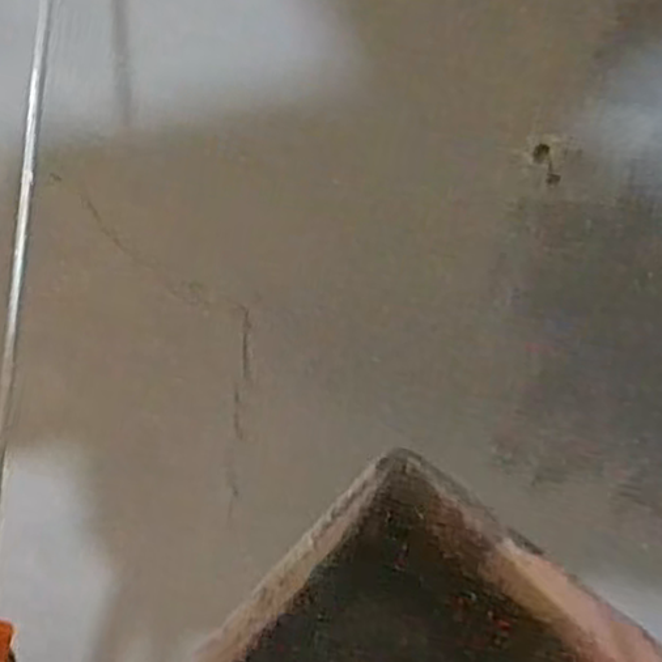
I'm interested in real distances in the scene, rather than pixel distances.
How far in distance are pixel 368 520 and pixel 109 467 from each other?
500 mm

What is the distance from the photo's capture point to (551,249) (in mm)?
677

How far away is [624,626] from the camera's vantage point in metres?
0.51

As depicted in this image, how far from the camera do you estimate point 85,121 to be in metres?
0.56

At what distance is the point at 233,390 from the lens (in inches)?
33.42

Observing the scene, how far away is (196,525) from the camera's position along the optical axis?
0.98 meters

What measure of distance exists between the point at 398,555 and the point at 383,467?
0.05m

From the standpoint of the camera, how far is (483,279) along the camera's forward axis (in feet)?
2.28

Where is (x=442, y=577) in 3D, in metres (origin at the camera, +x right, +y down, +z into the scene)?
(0.056, 0.130, 0.536)

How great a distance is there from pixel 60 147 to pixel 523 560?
35.6 centimetres

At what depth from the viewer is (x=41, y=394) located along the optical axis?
915 millimetres

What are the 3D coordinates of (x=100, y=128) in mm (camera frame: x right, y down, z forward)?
(-143, -125, 571)

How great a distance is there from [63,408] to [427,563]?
510 mm

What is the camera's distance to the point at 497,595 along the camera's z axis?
53.2 centimetres

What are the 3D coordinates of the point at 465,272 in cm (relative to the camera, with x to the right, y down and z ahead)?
(9.1, -4.2, 70.1)

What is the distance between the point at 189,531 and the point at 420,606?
0.49m

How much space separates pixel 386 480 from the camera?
54.1 cm

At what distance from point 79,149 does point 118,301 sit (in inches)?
9.91
